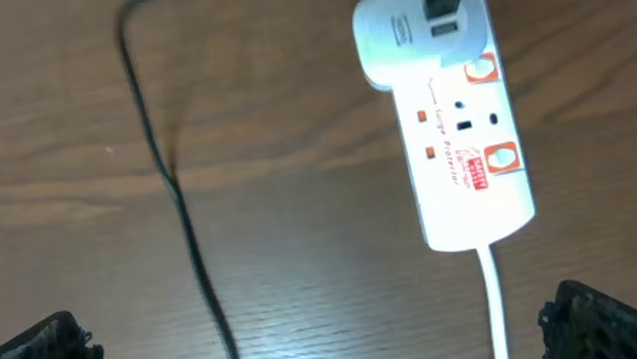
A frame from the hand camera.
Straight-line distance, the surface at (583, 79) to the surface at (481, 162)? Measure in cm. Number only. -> 8.7
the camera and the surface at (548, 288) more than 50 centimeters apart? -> No.
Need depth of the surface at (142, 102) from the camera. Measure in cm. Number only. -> 31.9
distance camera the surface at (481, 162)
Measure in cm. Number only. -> 27.5
